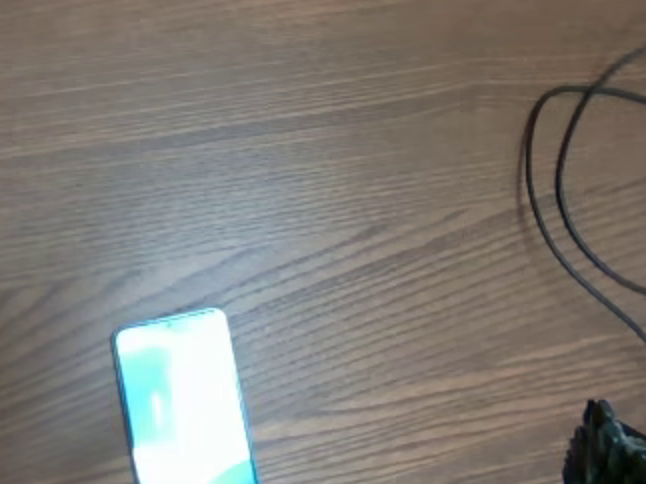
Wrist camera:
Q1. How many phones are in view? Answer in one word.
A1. One

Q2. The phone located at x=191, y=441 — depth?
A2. approximately 0.421 m

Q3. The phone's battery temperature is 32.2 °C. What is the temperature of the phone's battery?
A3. 32.2 °C

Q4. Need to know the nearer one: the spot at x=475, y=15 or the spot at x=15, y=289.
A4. the spot at x=15, y=289

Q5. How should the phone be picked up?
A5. Gently, by its side edges

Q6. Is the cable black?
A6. Yes, the cable is black.

